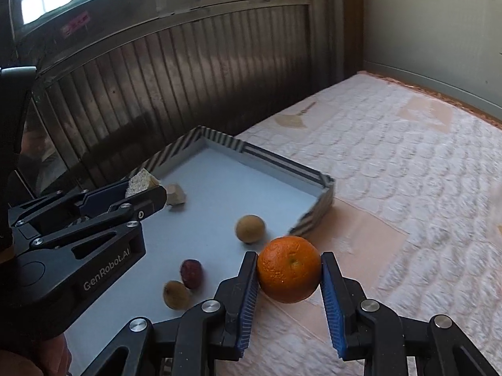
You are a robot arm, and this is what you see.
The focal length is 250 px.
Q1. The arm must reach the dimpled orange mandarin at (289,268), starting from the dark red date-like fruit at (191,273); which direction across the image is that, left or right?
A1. right

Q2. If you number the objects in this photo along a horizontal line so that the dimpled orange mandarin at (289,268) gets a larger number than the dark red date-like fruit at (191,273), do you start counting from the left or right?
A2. left

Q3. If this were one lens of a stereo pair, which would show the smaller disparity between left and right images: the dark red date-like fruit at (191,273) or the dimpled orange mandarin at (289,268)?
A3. the dark red date-like fruit

